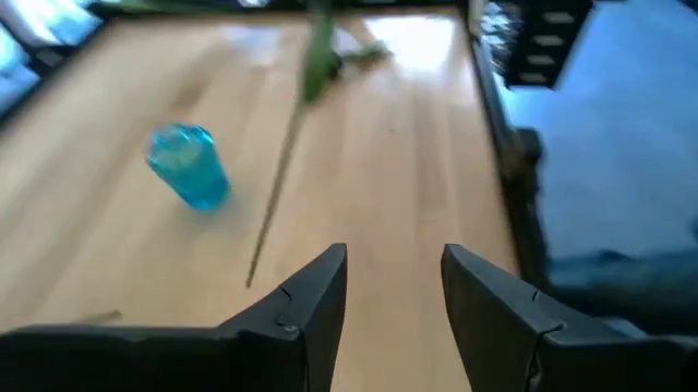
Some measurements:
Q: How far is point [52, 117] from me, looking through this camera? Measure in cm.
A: It's about 54.1 cm away.
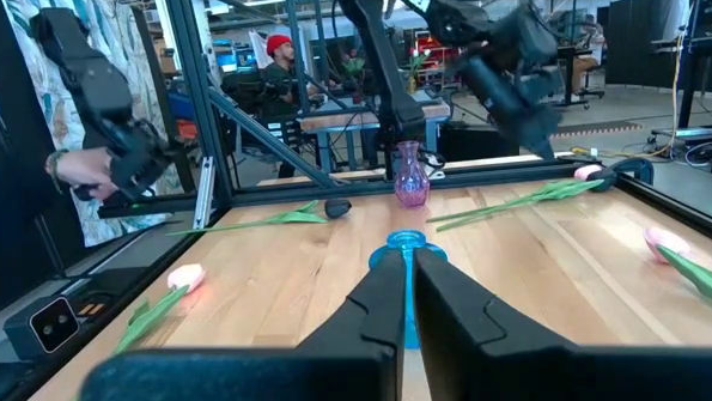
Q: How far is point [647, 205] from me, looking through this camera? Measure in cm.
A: It's about 56.5 cm away.
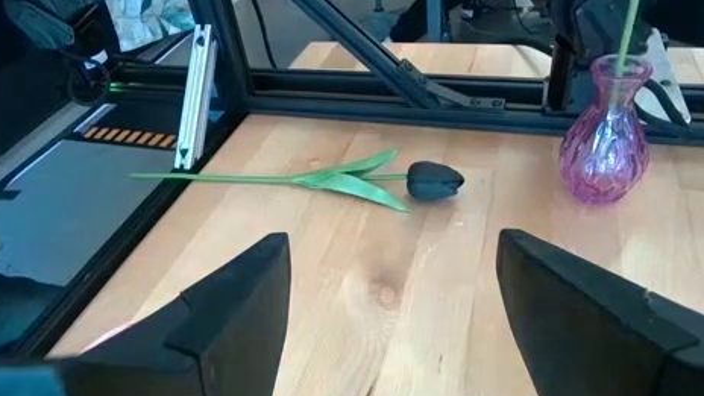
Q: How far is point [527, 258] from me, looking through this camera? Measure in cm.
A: It's about 9.1 cm away.
